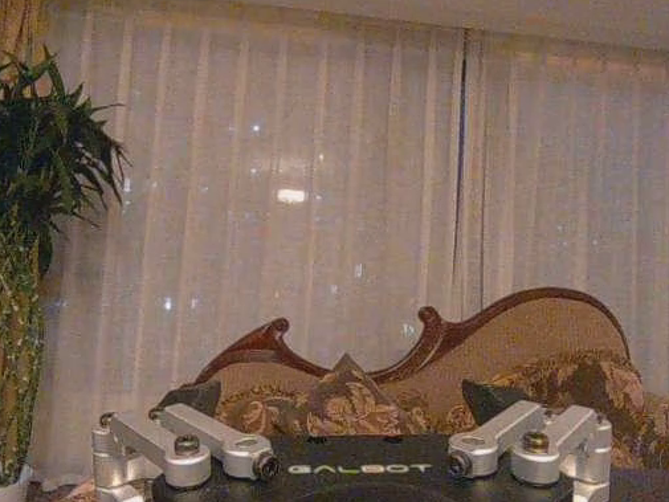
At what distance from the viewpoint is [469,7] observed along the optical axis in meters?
2.39

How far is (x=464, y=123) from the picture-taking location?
9.031 feet

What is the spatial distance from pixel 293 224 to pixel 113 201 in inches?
33.91

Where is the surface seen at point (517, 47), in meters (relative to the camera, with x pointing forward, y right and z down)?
(2.832, 0.967, -1.079)

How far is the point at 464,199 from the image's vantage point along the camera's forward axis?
271.6 cm

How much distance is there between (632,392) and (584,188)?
1349 mm

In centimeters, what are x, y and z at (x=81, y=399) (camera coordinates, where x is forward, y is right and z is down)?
(238.7, -119.2, 70.0)

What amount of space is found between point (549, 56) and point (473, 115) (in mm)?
547

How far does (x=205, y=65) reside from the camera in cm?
257.8

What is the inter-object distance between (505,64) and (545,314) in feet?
4.81

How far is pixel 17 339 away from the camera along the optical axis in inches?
69.64

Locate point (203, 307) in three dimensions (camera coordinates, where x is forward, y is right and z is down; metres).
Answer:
(2.494, -0.633, 0.276)

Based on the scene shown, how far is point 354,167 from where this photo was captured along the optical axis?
2623mm

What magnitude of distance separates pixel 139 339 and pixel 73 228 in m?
0.62

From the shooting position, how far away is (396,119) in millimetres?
2671

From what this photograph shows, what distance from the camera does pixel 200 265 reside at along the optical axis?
2506 millimetres

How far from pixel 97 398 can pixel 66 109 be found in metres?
1.38

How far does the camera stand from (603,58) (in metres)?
2.89

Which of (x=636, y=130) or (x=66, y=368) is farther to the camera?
(x=636, y=130)
